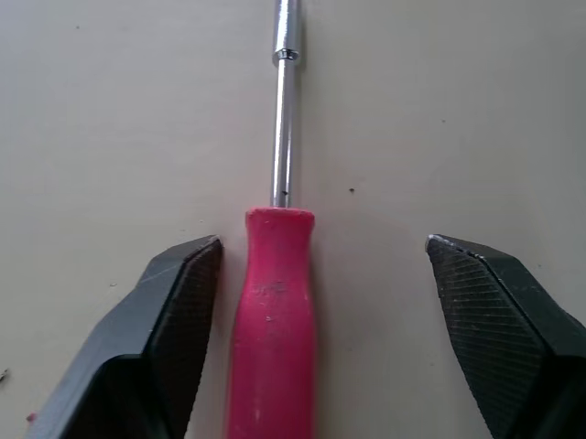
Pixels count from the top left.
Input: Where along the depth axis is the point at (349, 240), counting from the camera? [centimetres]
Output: 10.4 centimetres
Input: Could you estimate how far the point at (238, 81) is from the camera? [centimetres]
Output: 11.6 centimetres
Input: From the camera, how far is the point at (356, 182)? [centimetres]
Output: 11.0 centimetres
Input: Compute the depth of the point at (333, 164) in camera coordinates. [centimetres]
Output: 11.1 centimetres
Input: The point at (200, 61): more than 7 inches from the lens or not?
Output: no
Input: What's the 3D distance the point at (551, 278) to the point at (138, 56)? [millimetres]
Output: 145 millimetres
